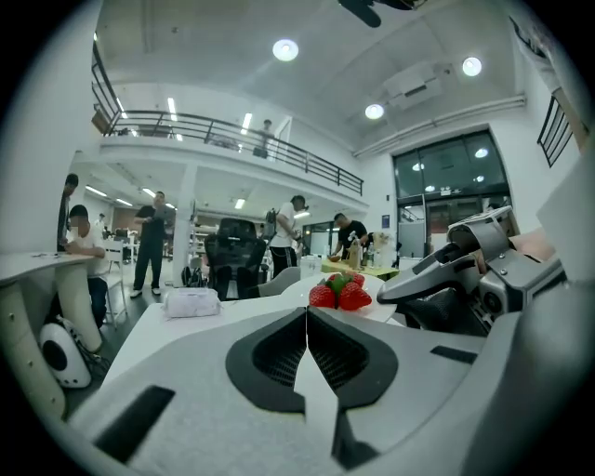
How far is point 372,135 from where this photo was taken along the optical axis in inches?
178.96

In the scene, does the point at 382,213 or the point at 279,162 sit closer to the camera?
the point at 279,162

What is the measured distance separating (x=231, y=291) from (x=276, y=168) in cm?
283.4

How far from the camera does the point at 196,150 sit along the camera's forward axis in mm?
2099

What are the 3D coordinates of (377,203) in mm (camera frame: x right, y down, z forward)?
(2766, -1282, 4689)

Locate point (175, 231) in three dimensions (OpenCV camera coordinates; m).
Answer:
(-2.301, -0.114, 2.044)

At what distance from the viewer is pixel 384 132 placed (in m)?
4.101

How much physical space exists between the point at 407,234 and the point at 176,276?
615.5 centimetres

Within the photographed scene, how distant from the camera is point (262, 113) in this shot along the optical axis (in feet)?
12.959

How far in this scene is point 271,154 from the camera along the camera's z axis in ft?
11.215

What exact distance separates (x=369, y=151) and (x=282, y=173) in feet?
12.766

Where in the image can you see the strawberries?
(339, 294)

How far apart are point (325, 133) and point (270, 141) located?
222.1 cm

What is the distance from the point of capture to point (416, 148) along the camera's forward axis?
11.878ft

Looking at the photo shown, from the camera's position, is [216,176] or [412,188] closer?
[216,176]

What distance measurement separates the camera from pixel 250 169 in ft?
9.172

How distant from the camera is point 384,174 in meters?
4.478

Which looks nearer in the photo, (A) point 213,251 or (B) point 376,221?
(A) point 213,251
